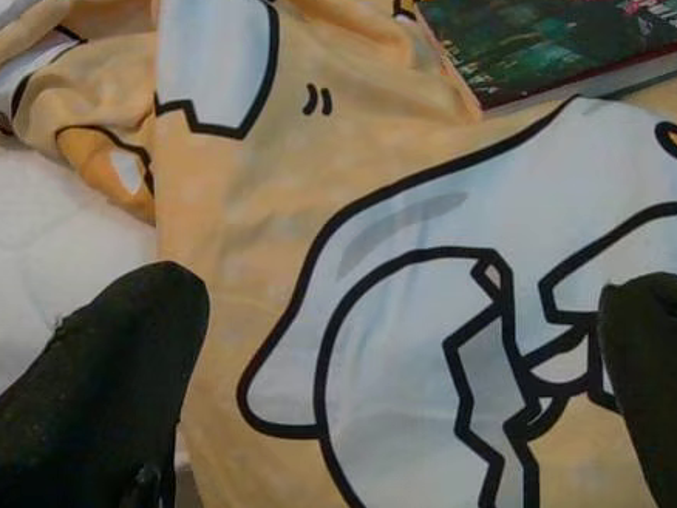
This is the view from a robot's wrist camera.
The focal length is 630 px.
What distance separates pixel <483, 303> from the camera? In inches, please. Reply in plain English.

Pixel <483, 303> sits 10 inches from the camera.

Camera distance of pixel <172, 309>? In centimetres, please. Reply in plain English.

The camera sees pixel <172, 309> at a depth of 9 centimetres.

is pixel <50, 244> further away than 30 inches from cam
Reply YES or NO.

NO

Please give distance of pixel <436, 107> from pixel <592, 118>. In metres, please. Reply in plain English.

The 3D distance between pixel <436, 107> and pixel <592, 118> comes to 0.08 metres.

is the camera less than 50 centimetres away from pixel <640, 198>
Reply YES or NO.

YES

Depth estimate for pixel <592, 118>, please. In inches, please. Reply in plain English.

Pixel <592, 118> has a depth from the camera of 12 inches.

